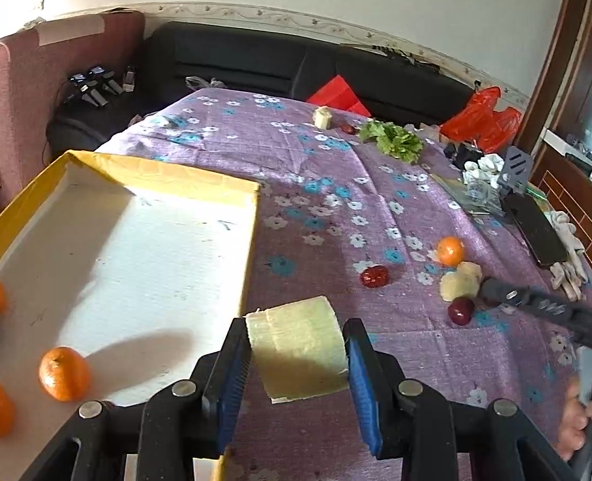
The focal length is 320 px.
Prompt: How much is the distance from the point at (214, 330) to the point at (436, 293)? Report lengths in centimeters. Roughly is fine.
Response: Roughly 22 centimeters in a straight line.

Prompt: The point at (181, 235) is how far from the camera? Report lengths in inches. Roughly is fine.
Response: About 11 inches.

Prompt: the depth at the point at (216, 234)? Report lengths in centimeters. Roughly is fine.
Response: 30 centimeters or so.

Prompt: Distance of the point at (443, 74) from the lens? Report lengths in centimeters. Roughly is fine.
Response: Around 145 centimeters.

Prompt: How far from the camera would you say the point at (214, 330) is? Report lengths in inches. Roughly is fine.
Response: Around 9 inches.

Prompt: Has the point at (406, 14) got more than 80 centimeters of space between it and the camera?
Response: Yes

